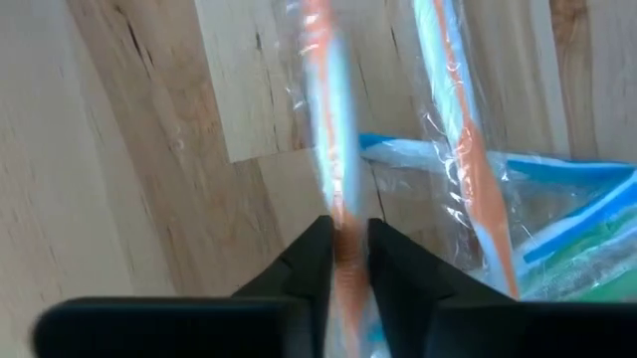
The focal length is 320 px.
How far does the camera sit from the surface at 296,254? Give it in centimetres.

7.6 centimetres.

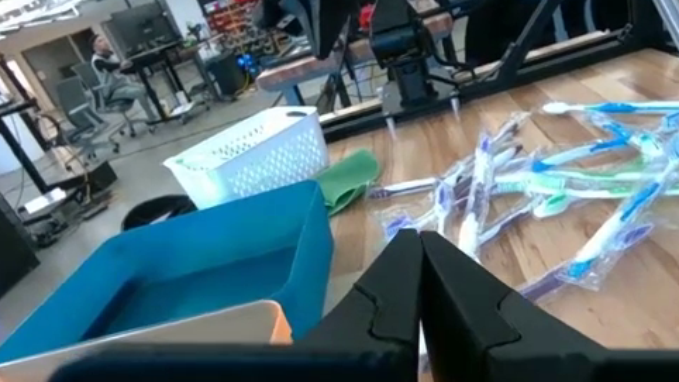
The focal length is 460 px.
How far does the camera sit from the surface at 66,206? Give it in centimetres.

431.2 centimetres.

